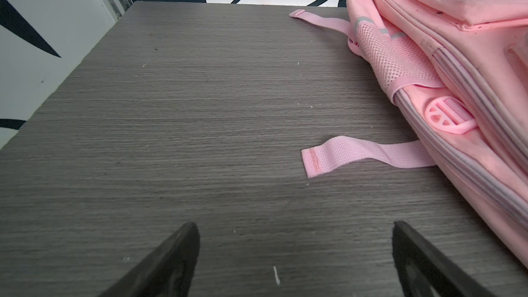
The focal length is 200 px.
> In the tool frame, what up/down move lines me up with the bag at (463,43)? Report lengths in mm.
66 millimeters up
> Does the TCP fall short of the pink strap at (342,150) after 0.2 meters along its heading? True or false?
false
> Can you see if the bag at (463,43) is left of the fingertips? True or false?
false
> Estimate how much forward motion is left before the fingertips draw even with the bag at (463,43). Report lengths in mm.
125 millimeters
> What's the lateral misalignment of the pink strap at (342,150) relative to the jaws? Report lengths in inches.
1.9 inches right
